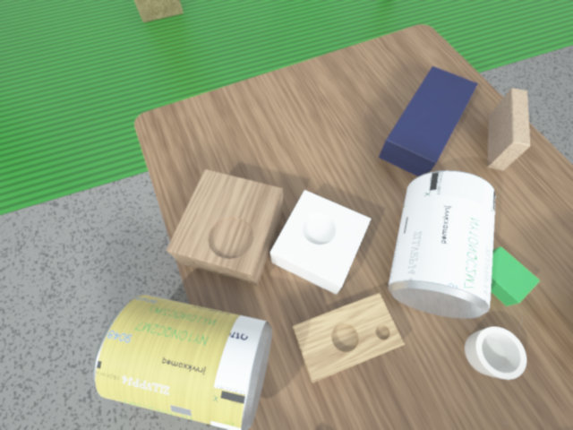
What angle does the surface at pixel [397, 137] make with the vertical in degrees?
90

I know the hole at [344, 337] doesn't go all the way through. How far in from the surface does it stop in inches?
0.3

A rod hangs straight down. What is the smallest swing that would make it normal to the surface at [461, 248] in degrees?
0

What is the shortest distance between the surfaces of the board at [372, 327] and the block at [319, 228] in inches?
0.6

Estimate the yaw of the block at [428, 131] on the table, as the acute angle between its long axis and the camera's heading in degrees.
34

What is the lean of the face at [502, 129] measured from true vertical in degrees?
0

